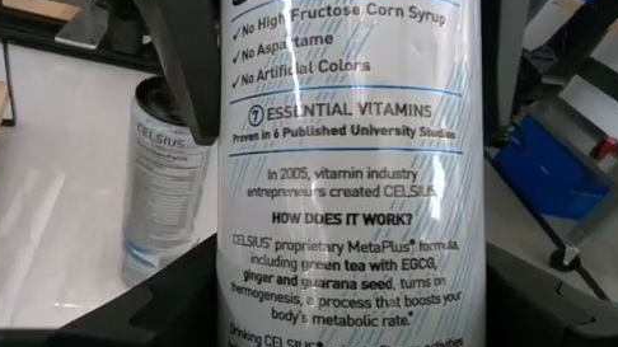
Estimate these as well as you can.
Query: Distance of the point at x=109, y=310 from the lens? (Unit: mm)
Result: 62
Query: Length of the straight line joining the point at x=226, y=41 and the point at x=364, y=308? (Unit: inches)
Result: 2.4
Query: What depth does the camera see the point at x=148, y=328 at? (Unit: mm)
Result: 57
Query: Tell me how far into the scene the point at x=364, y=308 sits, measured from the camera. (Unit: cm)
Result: 6.9
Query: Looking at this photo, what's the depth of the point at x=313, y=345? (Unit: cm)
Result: 7.0
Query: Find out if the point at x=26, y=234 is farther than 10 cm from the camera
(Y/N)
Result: Y
